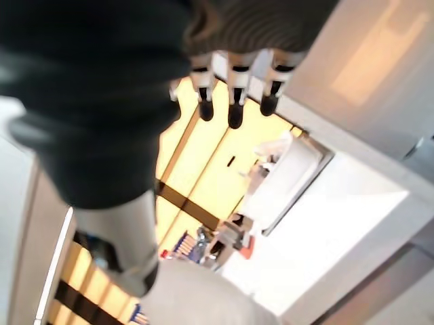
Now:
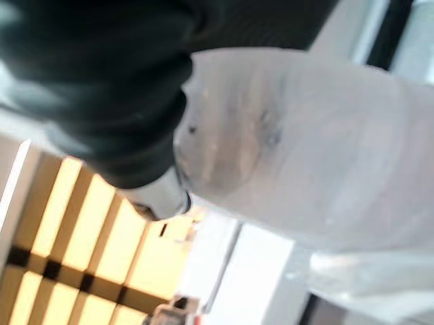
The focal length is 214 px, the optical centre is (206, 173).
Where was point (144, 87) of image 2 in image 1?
on the gripper
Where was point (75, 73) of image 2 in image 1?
on the gripper
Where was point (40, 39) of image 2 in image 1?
on the gripper
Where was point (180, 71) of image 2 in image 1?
on the gripper
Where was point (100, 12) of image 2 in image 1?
on the gripper
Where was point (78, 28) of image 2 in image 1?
on the gripper
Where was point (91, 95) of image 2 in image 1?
on the gripper
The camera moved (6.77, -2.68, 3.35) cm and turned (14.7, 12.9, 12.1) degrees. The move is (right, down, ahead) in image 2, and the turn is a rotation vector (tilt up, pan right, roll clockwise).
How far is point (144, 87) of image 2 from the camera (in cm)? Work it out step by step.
In image 1: it moves with the camera, so can't triangulate
Depth by eye ≈ 6.1 cm
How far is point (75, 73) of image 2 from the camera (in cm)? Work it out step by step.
In image 1: it moves with the camera, so can't triangulate
Depth by eye ≈ 5.4 cm
